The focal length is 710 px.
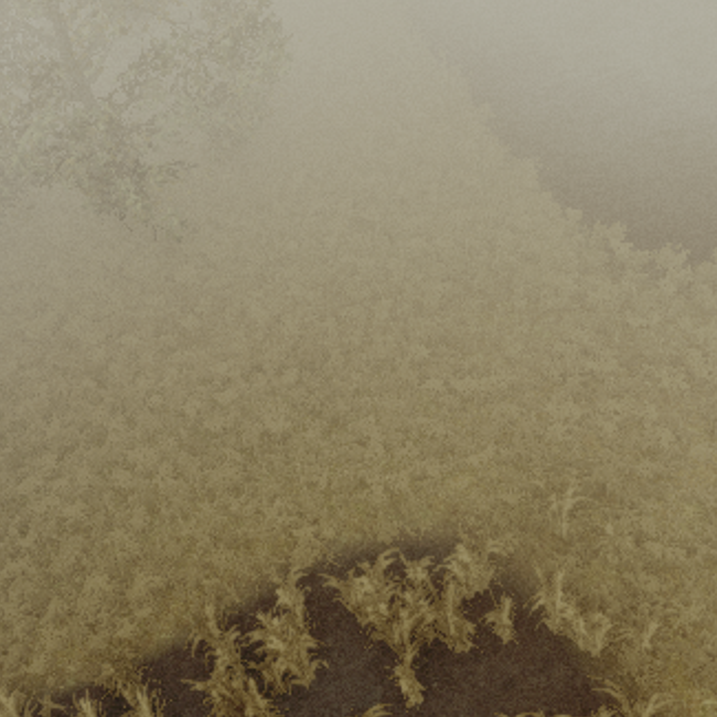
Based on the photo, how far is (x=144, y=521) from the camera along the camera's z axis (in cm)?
1596

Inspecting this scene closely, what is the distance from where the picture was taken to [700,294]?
17.5m

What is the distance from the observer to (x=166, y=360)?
19.6 metres

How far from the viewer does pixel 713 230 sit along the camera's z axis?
1942 cm

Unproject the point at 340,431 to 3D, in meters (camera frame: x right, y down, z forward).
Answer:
(-0.53, 1.60, 16.95)

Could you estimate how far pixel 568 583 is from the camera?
44.6 feet

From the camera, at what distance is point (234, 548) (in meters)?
15.3

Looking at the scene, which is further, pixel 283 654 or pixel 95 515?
pixel 95 515

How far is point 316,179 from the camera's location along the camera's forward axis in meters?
24.4

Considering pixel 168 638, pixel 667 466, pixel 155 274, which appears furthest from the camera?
pixel 155 274

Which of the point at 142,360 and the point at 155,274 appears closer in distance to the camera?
the point at 142,360

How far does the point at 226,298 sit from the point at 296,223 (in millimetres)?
3656

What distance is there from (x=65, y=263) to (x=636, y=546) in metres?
19.1

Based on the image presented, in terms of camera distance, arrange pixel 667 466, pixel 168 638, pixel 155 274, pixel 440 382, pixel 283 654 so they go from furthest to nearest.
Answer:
pixel 155 274 > pixel 440 382 > pixel 667 466 > pixel 168 638 > pixel 283 654

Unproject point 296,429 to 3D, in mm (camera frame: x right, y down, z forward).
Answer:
(-1571, 1608, 17217)

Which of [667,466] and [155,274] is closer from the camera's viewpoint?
[667,466]

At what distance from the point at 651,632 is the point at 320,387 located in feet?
27.5

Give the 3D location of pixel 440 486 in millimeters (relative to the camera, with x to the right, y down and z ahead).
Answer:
(1491, 2469, 15329)

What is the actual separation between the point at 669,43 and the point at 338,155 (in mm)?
12641

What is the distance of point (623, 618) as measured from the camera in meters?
13.1

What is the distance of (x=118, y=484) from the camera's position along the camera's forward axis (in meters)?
16.4

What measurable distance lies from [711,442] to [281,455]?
840cm

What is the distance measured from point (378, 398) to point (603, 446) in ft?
15.5
